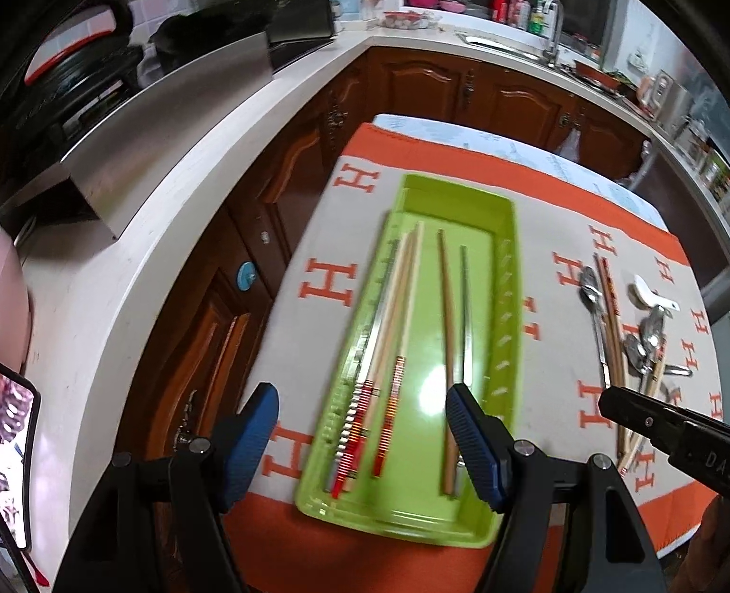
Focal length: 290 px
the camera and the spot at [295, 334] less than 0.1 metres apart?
no

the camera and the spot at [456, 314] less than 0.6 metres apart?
yes

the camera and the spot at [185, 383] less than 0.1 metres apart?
no

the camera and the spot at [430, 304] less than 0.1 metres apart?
no

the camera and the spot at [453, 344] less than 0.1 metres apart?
no

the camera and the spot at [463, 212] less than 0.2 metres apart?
no

